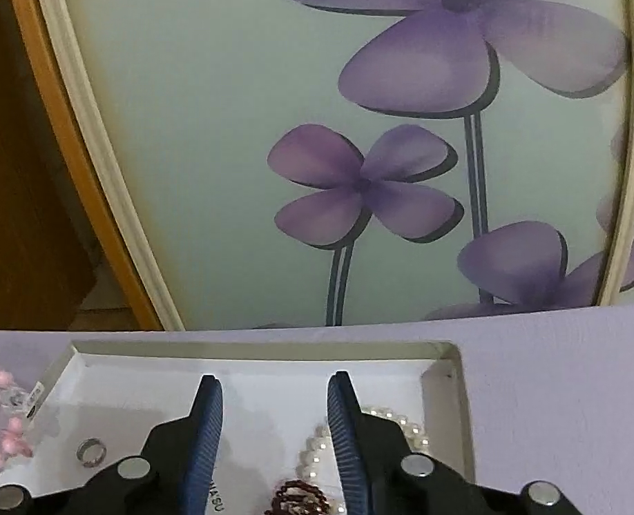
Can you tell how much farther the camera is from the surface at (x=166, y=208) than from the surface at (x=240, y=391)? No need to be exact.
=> The gap is 386 millimeters.
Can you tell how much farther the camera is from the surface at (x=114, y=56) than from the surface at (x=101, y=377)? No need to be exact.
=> The gap is 223 millimeters.
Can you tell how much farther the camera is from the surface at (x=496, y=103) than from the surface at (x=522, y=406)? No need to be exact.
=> The gap is 287 millimeters.
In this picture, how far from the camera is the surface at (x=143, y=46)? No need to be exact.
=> Close to 506 millimeters.
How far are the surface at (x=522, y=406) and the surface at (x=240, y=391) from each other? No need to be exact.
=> Roughly 181 millimeters in a straight line.
